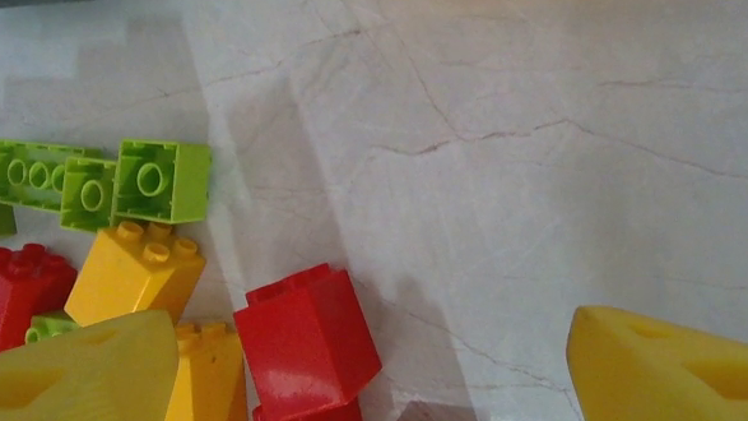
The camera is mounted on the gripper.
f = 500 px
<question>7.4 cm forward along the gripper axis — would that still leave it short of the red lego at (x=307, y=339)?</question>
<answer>No</answer>
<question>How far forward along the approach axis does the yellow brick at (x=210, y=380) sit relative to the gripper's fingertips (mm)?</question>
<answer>About 59 mm</answer>
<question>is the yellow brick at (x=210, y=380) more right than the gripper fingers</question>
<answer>No</answer>
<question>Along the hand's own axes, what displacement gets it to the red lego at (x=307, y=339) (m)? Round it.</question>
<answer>0.02 m left, then 0.05 m down, then 0.05 m forward</answer>
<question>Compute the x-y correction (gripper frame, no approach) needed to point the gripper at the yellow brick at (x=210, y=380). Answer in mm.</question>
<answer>58 mm left, then 88 mm down</answer>
